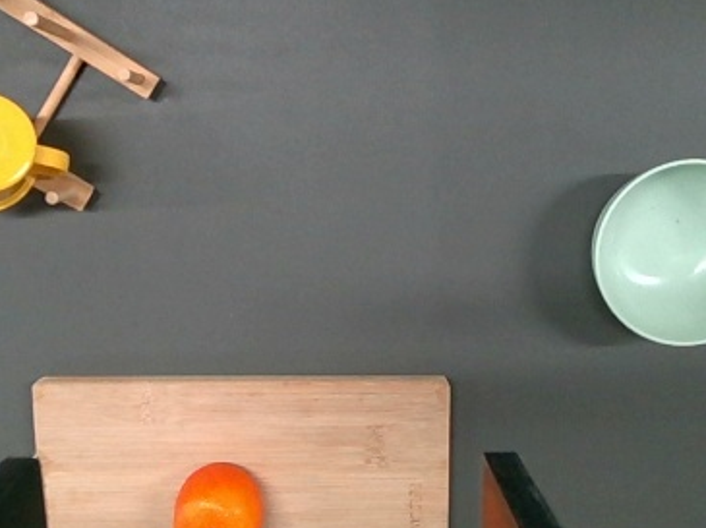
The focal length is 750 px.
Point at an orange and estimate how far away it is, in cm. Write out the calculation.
Location: (219, 507)
Edge pixels: (175, 514), (262, 514)
Size in the image = 262 − 175 = 87 px
Real size ≈ 6.5 cm
Depth = focal length × real size / size in the image = 750 × 6.5 / 87 = 56.0 cm
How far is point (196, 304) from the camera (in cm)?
60.0
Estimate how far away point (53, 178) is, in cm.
55.8
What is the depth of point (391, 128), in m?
0.581
